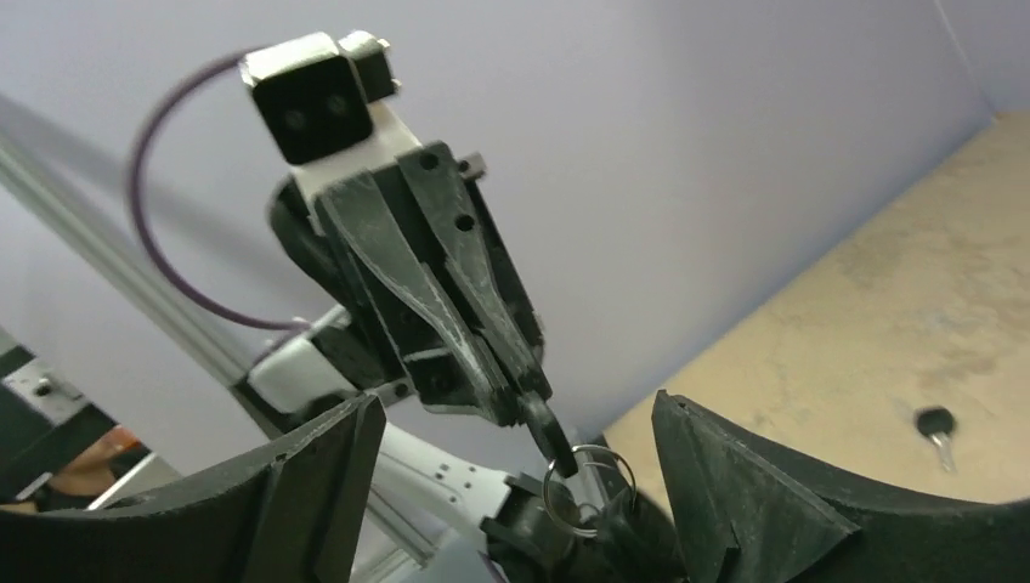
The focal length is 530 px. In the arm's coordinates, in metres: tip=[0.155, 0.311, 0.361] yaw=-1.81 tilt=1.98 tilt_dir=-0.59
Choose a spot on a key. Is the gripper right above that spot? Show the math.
Key: at (544, 428)
Going straight down, the gripper lands at: (526, 401)
Gap right in the image ≈ 0.003 m
Gap up in the image ≈ -0.013 m
Image right, in the arm's axes = (cos(yaw), sin(yaw)) = (cos(-1.81), sin(-1.81)) = (-0.237, -0.972)
Image up, in the arm's axes = (-sin(yaw), cos(yaw)) = (0.972, -0.237)
Move = gap right × image right + gap up × image up = 0.003 × (-0.237, -0.972) + (-0.013) × (0.972, -0.237) = (-0.013, 0.000) m
Goal = tip + move = (0.155, 0.311) + (-0.013, 0.000) = (0.142, 0.311) m
Length of the move = √((-0.013)² + 0.000²) = 0.013 m
Lined up (within 0.02 m)? 0.013 < 0.02, so yes
